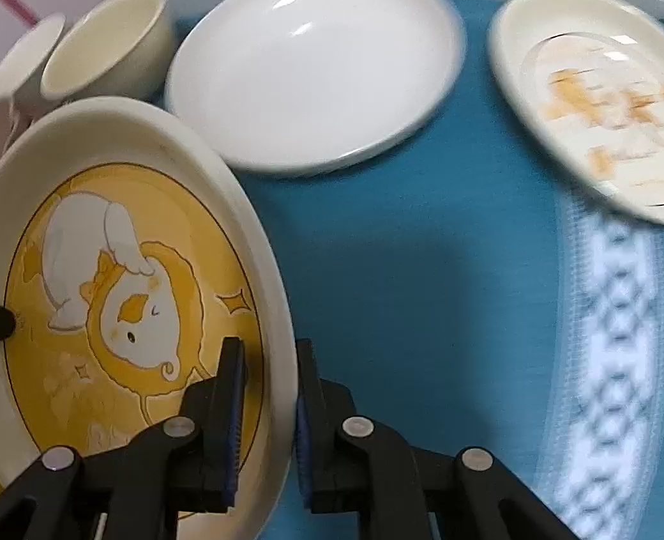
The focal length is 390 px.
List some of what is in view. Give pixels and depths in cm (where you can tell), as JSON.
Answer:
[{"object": "plain white plate", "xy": [311, 65], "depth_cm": 23.6}, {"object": "smaller duck plate", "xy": [611, 97]}]

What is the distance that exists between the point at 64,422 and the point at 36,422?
0.068 feet

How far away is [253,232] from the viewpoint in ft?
0.315

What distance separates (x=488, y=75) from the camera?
0.215m

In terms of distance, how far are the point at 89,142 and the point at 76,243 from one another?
0.135 ft

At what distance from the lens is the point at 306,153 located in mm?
213

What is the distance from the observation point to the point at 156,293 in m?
0.127

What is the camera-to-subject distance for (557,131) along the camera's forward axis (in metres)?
0.190

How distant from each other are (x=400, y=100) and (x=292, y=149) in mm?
70

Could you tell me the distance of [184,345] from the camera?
0.410ft

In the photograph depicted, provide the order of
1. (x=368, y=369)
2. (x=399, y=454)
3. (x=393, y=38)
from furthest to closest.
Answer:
1. (x=393, y=38)
2. (x=368, y=369)
3. (x=399, y=454)

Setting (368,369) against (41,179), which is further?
(368,369)

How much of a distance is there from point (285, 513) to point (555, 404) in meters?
0.145

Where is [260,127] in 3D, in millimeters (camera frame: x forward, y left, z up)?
(226, 42, 87)

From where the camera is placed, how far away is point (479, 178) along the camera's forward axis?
202mm

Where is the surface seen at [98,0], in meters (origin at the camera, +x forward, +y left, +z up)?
(0.773, 0.631, 0.769)

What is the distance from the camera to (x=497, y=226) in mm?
194

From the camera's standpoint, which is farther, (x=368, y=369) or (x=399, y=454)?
(x=368, y=369)
